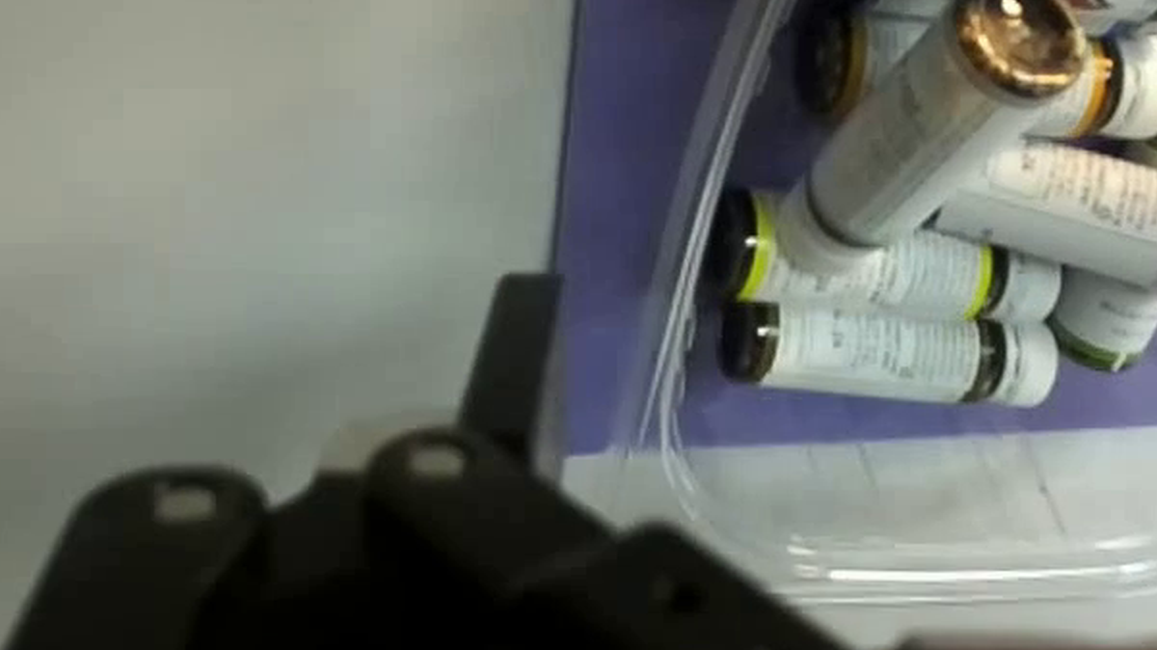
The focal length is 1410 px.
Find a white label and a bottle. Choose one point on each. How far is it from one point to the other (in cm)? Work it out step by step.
White label: at (1076, 207), depth ≈ 28.5 cm
Bottle: at (795, 346), depth ≈ 30.3 cm
Difference across the image ≈ 6.3 cm
Depth difference = 30.3 − 28.5 = 1.8 cm
Distance = √(difference across the image² + depth difference²) = √(6.3² + 1.8²) = 6.6 cm
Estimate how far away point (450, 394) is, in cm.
33.0
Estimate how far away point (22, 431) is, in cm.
31.2
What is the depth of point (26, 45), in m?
0.26
